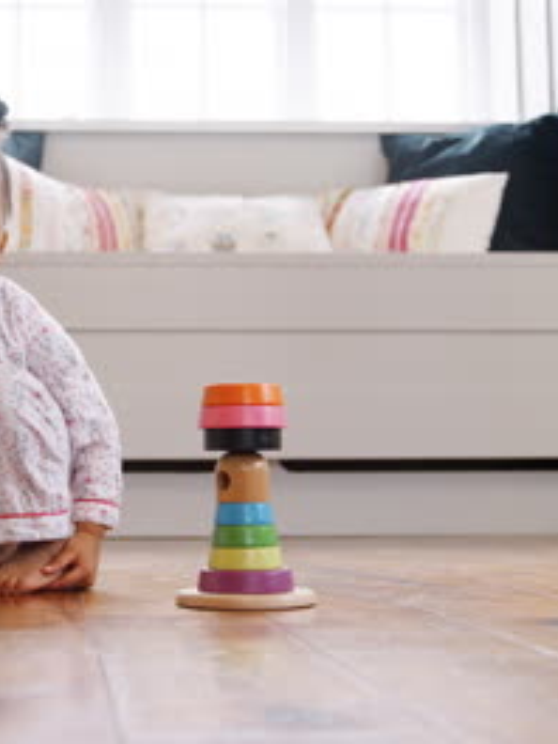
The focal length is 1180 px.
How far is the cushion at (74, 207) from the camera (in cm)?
248.0
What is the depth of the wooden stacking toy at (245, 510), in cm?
100.4
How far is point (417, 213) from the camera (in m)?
2.498
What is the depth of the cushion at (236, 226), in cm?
256.8
